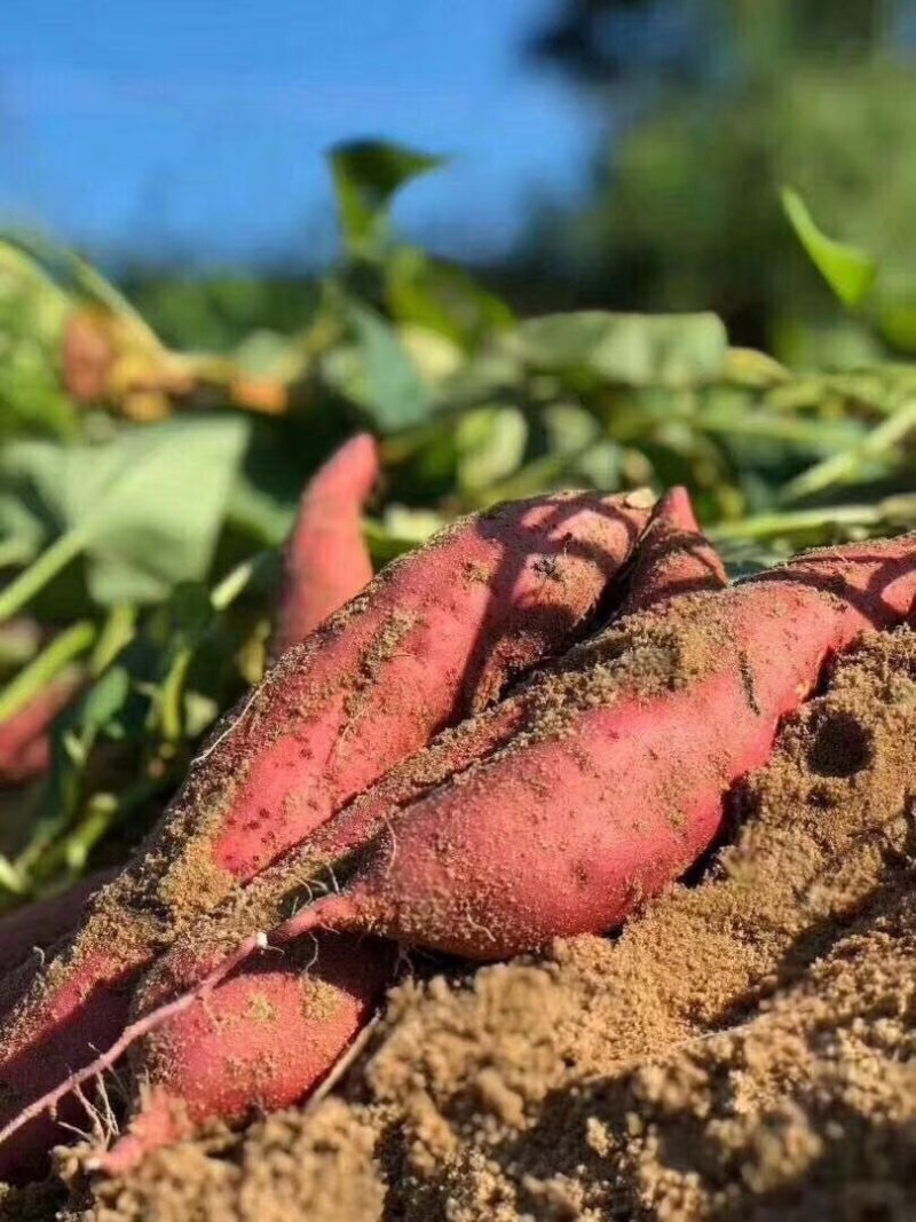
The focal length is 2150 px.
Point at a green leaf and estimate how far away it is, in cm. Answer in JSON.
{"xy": [625, 347], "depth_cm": 91.7}
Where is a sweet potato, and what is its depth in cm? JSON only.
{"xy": [344, 836], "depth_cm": 58.5}
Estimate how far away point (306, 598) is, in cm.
70.8
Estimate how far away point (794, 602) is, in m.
0.598
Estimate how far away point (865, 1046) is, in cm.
52.1
